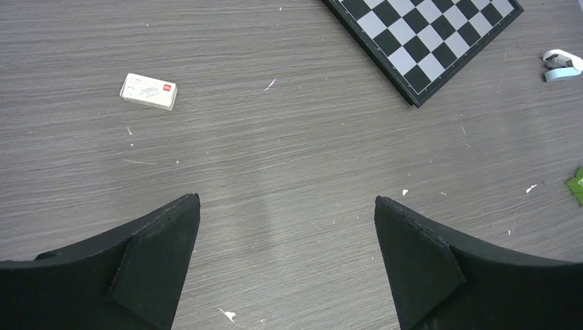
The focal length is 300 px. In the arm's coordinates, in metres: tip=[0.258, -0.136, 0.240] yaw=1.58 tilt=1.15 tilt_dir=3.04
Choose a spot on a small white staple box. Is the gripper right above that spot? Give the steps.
Small white staple box: at (146, 91)
Where the gripper would land: (244, 228)
Error right in the image ≈ -0.124 m
Error up in the image ≈ 0.156 m
Image right, in the arm's axes = (cos(yaw), sin(yaw)) = (cos(1.58), sin(1.58)) = (-0.009, 1.000)
Image up, in the arm's axes = (-sin(yaw), cos(yaw)) = (-1.000, -0.009)
Move = error right × image right + error up × image up = -0.124 × (-0.009, 1.000) + 0.156 × (-1.000, -0.009) = (-0.155, -0.125) m
Target = tip + move = (0.258, -0.136) + (-0.155, -0.125) = (0.103, -0.261) m
Length of the move = √((-0.155)² + (-0.125)²) = 0.199 m
Lined up (within 0.02 m)? 0.199 ≥ 0.02, so no
